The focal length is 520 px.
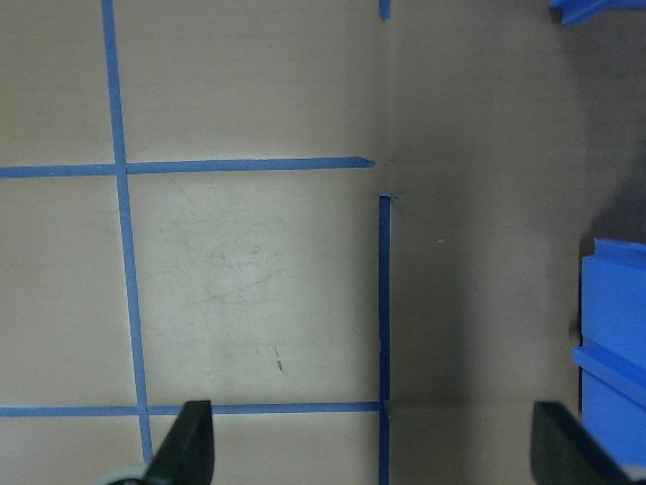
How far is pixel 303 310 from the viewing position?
1.538ft

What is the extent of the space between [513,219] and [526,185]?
31 mm

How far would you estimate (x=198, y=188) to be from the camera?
0.450 meters

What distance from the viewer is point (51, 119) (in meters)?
0.441

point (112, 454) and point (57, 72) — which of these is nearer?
point (57, 72)

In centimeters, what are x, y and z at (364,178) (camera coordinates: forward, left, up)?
(44.7, -3.6, 5.5)

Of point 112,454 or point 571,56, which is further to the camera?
point 112,454

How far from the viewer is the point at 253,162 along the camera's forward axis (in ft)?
1.459

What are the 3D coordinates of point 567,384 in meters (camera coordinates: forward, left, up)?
(0.479, -0.225, -0.130)

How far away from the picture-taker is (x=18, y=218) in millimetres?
457

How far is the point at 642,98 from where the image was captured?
0.433 meters

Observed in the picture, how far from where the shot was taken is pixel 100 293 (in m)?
0.468

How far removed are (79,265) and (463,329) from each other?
35.0cm

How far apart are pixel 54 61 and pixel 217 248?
0.205 metres

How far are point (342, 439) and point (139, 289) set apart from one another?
0.768ft

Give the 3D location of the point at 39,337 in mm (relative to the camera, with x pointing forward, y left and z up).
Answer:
(476, 261, -87)

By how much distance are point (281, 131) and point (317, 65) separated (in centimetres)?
6.1

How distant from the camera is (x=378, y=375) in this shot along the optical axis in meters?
0.480

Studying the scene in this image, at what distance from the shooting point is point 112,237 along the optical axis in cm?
45.9

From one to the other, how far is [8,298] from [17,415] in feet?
0.380
